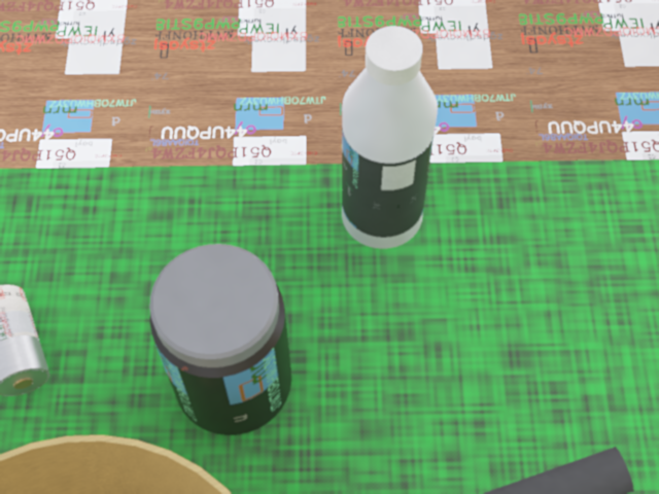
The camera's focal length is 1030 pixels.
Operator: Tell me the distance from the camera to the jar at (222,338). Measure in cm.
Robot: 52.8
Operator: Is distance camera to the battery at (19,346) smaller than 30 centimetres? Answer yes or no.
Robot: No.
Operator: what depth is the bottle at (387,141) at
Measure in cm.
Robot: 58.2
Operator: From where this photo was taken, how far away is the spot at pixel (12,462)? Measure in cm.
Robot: 51.0
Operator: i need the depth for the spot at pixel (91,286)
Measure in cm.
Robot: 67.7
